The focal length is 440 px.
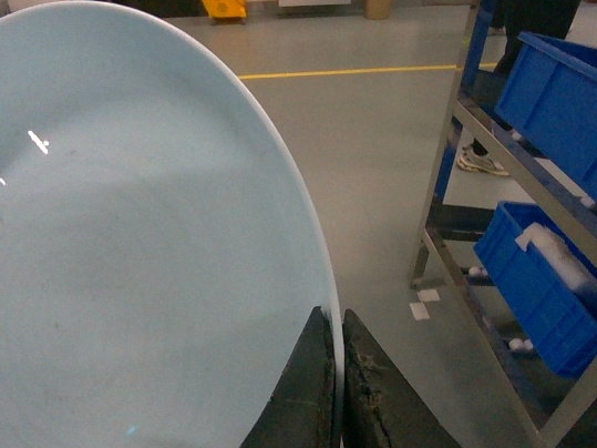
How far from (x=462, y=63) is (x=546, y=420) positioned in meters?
0.794

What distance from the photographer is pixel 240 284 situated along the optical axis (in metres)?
0.113

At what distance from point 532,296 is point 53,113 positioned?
112.2cm

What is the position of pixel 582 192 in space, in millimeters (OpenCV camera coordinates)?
(547, -61, 858)

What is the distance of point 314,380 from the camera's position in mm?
74

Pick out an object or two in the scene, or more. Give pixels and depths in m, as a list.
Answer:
- blue tray [545, 291]: 1.001 m
- steel shelf [510, 165]: 0.889 m

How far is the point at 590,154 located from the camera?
0.767 m

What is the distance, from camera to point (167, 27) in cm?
9.6

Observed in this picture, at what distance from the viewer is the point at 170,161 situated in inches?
4.81

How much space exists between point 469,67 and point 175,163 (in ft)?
3.513

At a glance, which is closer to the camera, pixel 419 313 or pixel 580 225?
pixel 580 225

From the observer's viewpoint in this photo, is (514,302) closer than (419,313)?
Yes

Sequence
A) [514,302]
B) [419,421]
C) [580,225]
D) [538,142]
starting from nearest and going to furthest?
[419,421] → [580,225] → [538,142] → [514,302]

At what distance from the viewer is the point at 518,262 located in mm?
1090

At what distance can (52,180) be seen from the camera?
0.138 metres

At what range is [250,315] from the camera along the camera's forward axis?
0.356 feet

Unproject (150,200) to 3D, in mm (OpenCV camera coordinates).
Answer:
(-42, -7, 125)

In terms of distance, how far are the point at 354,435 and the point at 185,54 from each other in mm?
86
